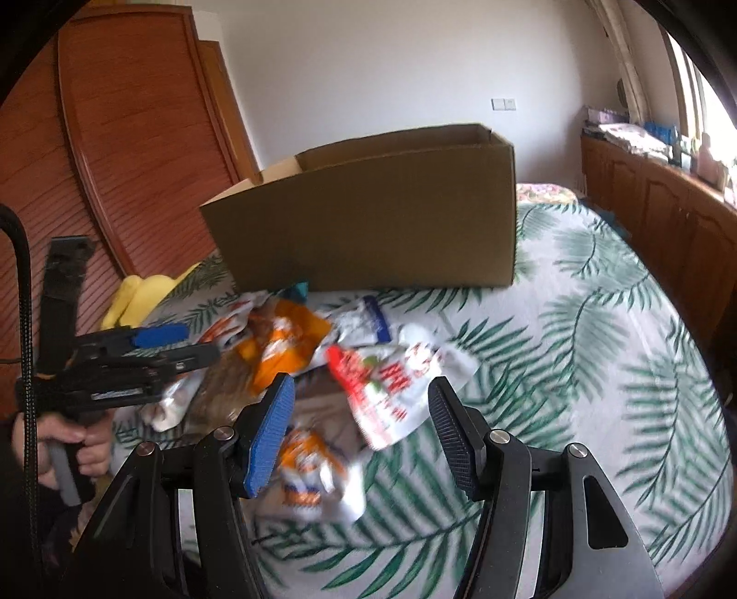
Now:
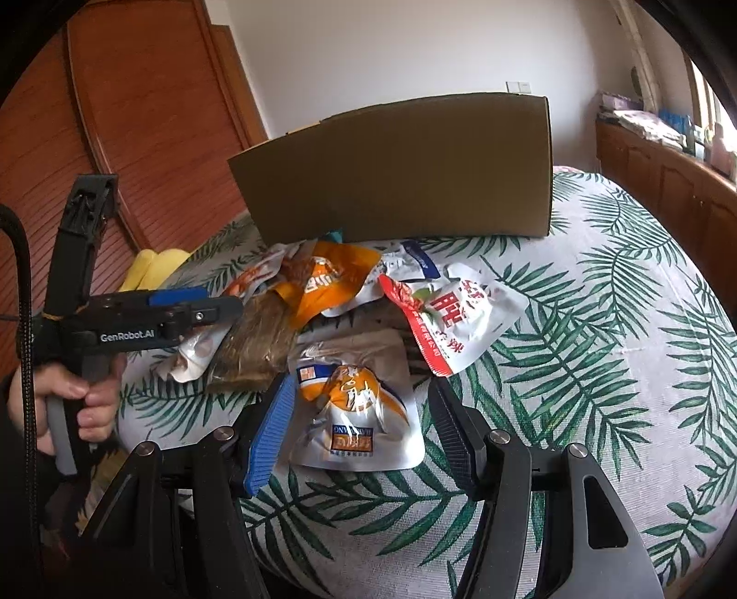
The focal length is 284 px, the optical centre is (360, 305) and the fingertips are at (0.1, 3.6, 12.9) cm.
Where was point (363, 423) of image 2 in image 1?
[310, 483]
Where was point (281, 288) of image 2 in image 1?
[245, 348]
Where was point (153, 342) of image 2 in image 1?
[138, 399]
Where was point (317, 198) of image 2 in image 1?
[284, 249]
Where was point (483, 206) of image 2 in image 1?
[444, 259]
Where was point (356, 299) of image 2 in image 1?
[312, 363]
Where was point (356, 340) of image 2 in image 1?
[310, 402]
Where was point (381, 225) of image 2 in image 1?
[347, 275]
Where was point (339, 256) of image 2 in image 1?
[298, 318]
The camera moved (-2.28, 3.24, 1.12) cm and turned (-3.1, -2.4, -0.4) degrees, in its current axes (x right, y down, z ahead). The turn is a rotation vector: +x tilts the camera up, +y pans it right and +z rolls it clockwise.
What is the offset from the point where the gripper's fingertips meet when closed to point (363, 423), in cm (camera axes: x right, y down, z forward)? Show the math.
In image 1: (310, 483)
Lens distortion: too large to triangulate
Estimated depth: about 12.1 cm
Right of the camera: about 0.1 cm
Down from the camera: about 5.3 cm
From the fingertips = (right, down, depth) - fingertips = (0.1, 5.3, 12.1) - (0.1, 3.6, 12.9) = (0.0, 1.7, -0.8) cm
Between the fingers? maybe
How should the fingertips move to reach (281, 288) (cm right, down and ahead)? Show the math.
In image 1: (245, 348)
Lens distortion: too large to triangulate
Estimated depth: about 19.0 cm
Right of the camera: about -5.5 cm
Down from the camera: about -1.2 cm
From the fingertips = (right, down, depth) - fingertips = (-5.5, -1.2, 19.0) - (0.1, 3.6, 12.9) = (-5.6, -4.8, 6.1) cm
Between the fingers? no
